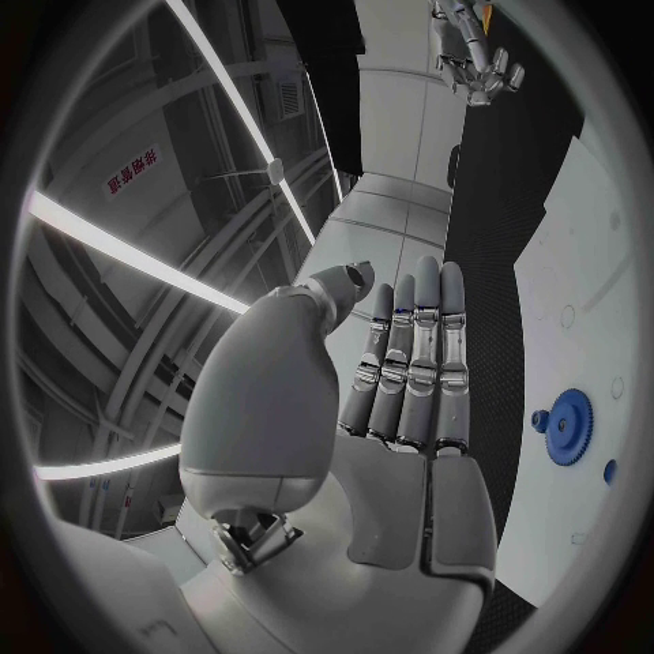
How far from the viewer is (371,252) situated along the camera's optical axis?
1.611 m

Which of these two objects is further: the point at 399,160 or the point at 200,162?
the point at 200,162

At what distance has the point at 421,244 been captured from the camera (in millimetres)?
1573

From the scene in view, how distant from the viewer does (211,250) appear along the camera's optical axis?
1627 mm

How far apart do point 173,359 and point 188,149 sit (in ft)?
6.719

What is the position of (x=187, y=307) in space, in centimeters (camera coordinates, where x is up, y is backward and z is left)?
(15.6, -156.3, 146.5)

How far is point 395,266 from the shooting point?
4.974 ft

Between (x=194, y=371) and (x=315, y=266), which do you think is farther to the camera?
(x=194, y=371)

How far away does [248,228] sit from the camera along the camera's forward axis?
1964 mm

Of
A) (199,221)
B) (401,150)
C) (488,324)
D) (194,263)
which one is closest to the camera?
(488,324)

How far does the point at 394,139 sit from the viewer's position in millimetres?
1186

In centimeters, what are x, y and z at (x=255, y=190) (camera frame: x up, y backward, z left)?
(147.7, -213.4, 101.0)

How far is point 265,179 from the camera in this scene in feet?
6.792

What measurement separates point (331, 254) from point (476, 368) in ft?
4.883

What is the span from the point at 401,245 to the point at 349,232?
51.9 cm

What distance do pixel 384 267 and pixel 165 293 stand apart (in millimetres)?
2097

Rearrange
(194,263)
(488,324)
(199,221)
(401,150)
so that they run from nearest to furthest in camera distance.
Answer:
(488,324) < (401,150) < (194,263) < (199,221)

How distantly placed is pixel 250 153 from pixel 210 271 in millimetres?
1561

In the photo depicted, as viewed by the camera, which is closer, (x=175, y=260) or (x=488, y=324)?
(x=488, y=324)

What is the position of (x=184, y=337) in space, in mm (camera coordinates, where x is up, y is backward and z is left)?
(-100, -1715, 1650)

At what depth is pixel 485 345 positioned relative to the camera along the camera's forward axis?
10.74 inches

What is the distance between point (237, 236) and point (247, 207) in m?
0.303

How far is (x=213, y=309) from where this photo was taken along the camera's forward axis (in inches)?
71.17
